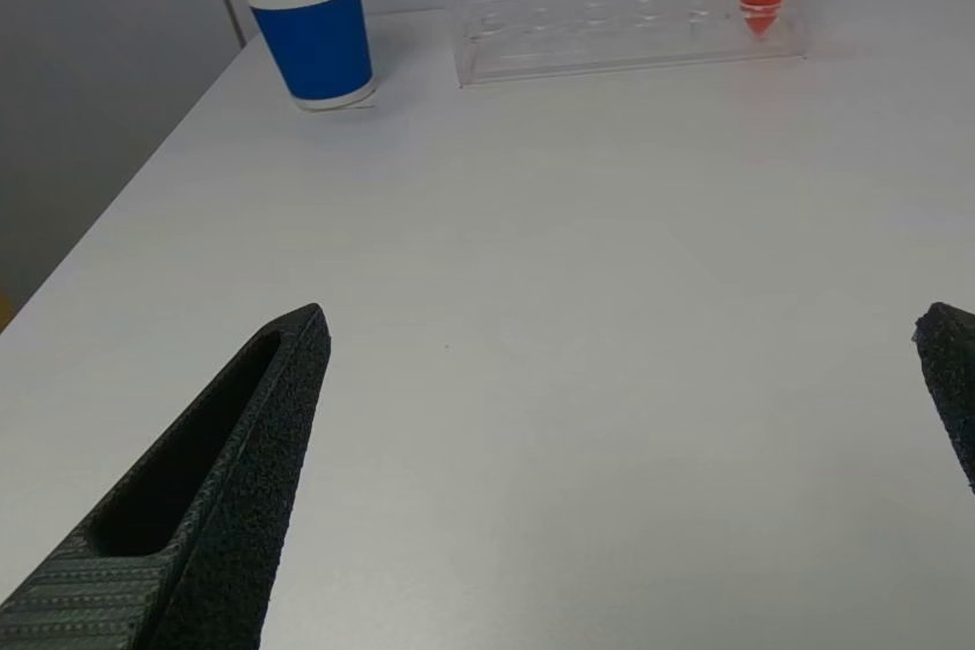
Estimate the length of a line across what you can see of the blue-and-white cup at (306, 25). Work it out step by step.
Real size ≈ 6.5 cm
Opposite edges: (264, 35), (364, 14)
Size in pixels = sqrt((364 - 264)^2 + (35 - 14)^2) = 102 px
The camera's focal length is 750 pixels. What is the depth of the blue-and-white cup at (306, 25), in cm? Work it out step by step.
Depth = focal length * real size / size in pixels = 750 * 6.5 / 102 = 47.8 cm
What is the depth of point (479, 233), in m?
0.382
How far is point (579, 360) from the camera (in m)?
0.305
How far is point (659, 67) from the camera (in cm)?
52.0
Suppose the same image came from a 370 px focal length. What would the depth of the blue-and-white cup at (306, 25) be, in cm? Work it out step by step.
Depth = focal length * real size / size in pixels = 370 * 6.5 / 102 = 23.6 cm
